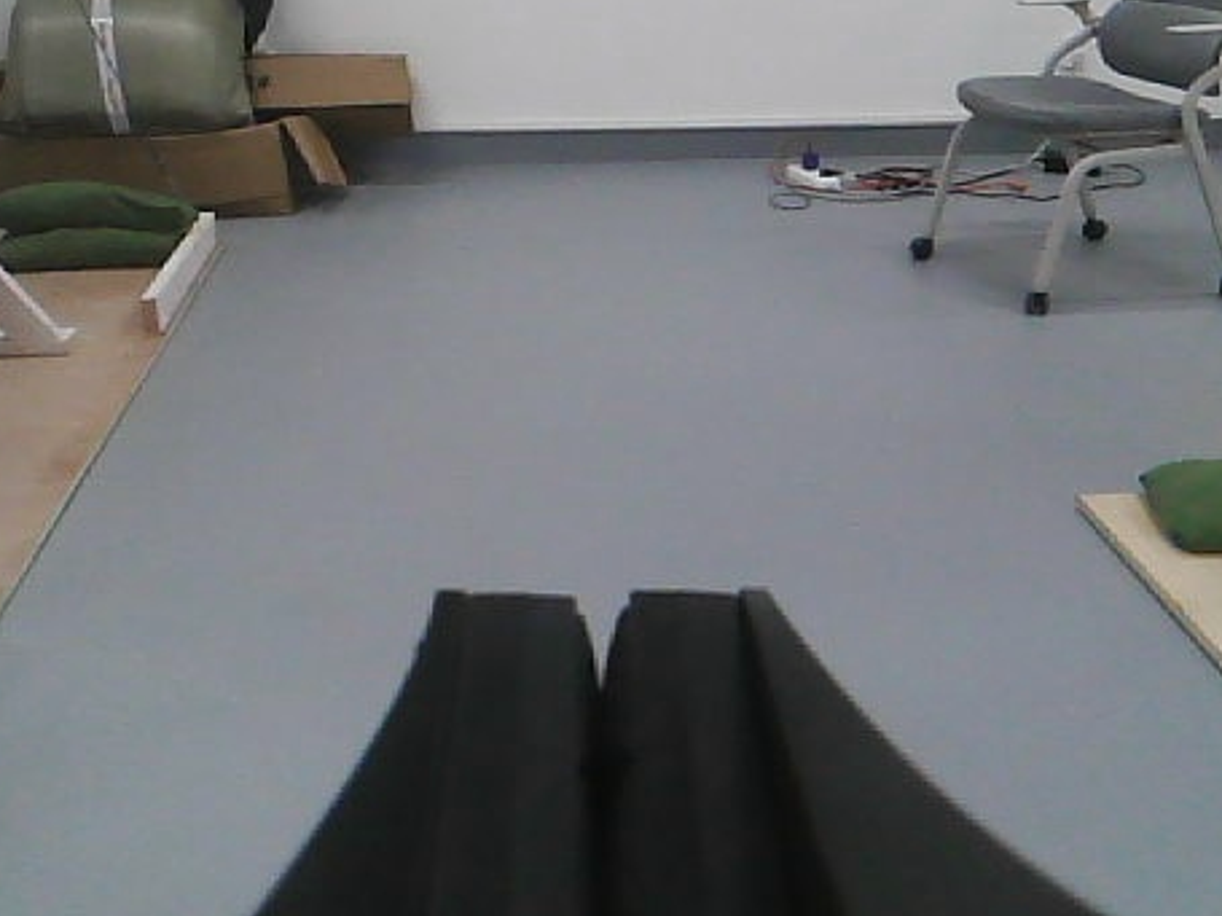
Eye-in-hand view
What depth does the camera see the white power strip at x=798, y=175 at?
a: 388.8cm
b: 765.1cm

a

